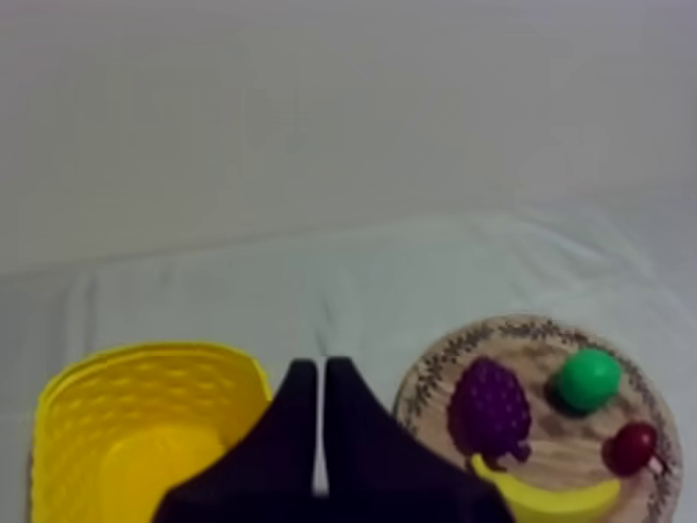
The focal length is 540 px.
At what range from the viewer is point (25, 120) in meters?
0.515

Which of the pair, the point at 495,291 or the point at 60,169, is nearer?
the point at 60,169

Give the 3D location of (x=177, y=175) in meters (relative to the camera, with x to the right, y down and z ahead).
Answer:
(-0.206, -0.104, 0.622)

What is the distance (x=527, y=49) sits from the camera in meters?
0.659

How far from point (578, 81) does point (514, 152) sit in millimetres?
150

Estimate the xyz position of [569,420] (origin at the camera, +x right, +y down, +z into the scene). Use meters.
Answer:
(0.241, 0.170, 0.529)

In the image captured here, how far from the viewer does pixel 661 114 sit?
804mm

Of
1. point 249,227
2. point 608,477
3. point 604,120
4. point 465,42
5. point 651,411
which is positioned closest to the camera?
point 608,477

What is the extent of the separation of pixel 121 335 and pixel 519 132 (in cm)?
59.9

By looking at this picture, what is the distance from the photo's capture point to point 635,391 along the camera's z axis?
0.550 m

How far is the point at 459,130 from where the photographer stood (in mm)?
706

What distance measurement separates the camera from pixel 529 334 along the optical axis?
60.8cm

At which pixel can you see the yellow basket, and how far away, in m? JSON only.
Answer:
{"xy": [78, 431], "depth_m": 0.420}

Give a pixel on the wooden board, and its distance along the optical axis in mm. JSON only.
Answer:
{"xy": [430, 381], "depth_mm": 551}

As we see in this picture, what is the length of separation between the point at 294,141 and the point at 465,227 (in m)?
0.285

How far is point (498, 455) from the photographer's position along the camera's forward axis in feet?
1.545

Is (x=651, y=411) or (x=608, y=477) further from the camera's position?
(x=651, y=411)

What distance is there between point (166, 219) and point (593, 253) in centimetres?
60.8

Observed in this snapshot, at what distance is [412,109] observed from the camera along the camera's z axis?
666mm
